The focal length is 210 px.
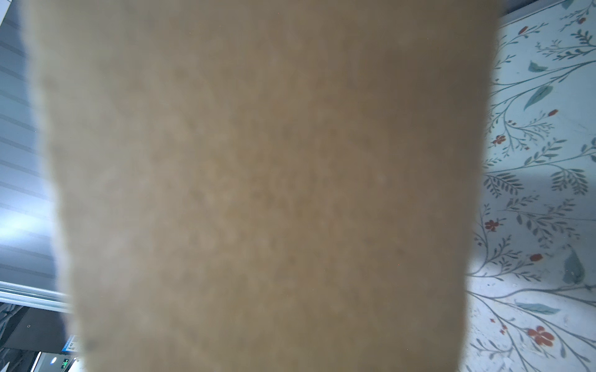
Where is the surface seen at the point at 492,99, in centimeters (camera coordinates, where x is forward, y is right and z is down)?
(31.3, 30.9, -11.3)

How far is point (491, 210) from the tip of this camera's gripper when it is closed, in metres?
0.311

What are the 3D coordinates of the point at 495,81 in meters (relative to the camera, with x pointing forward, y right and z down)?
(0.318, 0.319, -0.142)

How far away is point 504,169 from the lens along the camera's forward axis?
0.268m

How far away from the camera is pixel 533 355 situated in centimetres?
19.7

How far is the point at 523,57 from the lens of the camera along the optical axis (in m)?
0.299

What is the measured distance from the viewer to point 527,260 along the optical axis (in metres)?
0.222

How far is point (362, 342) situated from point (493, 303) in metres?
0.276

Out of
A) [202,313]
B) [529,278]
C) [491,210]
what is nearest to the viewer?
[202,313]

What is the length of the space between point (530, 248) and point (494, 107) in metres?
0.194

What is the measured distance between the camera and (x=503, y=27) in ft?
1.117

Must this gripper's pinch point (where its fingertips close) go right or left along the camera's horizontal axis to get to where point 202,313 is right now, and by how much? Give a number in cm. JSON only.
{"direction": "left", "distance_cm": 2.3}

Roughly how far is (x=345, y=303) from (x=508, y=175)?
0.331 meters

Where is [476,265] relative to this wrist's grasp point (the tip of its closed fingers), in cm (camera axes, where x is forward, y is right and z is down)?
(16.2, 23.4, 4.7)

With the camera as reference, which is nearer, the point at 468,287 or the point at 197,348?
the point at 197,348

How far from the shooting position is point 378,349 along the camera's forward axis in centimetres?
6.4

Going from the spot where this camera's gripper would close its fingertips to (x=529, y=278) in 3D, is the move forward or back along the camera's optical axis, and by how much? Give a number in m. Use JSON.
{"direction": "forward", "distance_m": 0.122}

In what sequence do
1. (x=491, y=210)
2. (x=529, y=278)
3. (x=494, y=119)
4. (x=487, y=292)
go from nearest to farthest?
(x=529, y=278)
(x=487, y=292)
(x=491, y=210)
(x=494, y=119)

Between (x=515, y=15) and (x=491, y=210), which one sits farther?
(x=515, y=15)

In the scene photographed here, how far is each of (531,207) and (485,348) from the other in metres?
0.153

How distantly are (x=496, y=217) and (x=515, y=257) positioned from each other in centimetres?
4.5

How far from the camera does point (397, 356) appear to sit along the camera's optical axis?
0.196ft

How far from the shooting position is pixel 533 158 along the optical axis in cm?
24.9

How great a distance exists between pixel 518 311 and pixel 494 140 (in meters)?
0.200

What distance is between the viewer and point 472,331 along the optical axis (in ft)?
0.781

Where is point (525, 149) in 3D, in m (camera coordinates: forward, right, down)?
(0.258, 0.295, -0.036)

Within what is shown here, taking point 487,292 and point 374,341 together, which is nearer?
point 374,341
